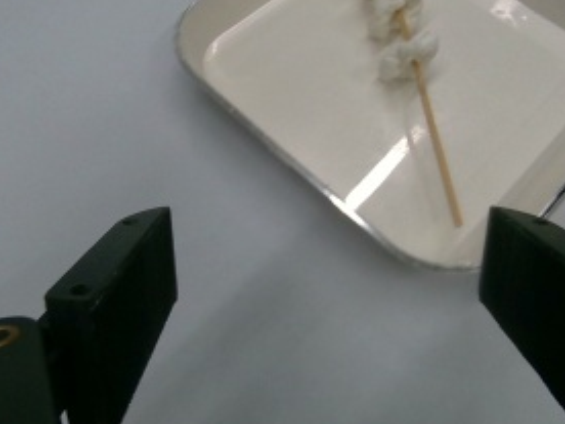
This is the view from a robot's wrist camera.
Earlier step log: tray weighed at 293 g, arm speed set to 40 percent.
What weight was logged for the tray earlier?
The tray was logged at 293 g.
Depth to the spot at column 508, row 31, please. Report lengths in cm. Format: JSON
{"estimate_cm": 19.5}
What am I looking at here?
Two open black gripper jaws are seen above a plain grey surface, with a glossy off-white tray beyond them holding a wooden stick threaded through white lumps.
How far does the tray at pixel column 256, row 95 lie from the point of view of this shot? Report lengths in cm. Format: JSON
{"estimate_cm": 17.9}
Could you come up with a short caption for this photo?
A thin wooden stick with soft white lumps rests in a shiny pale tray.
In terms of distance from the camera, does the skewer at pixel column 418, row 87 exceed the spot at column 299, row 406? Format: JSON
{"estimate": true}
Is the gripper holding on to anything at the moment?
No, its black jaws are open with nothing held between them.
